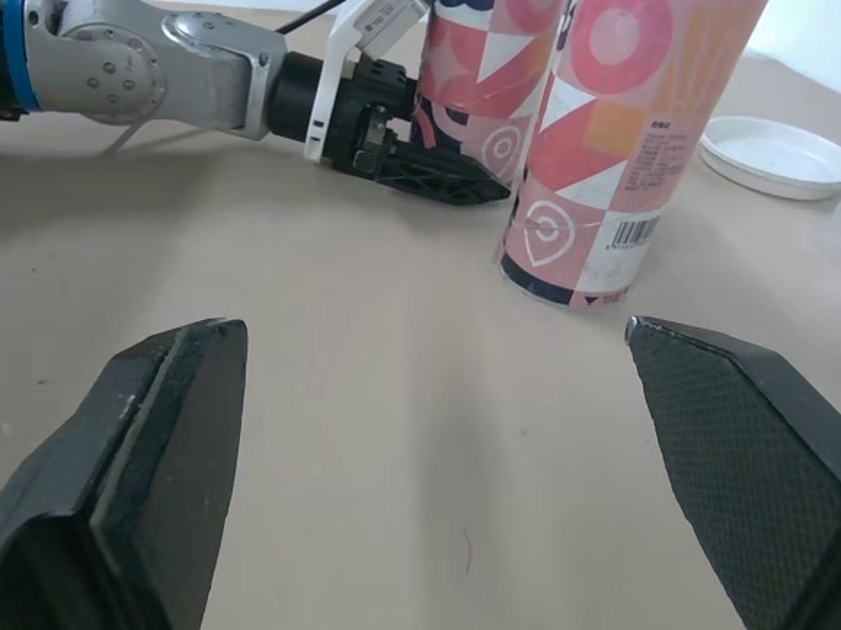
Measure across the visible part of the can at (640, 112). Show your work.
True size ≈ 6.2 cm
Endpoints: (550, 69), (697, 140)
Size in the image = √((697 − 550)² + (140 − 69)²) = 163 px
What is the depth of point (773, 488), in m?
0.066
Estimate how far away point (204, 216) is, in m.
0.301
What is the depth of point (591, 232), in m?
0.234
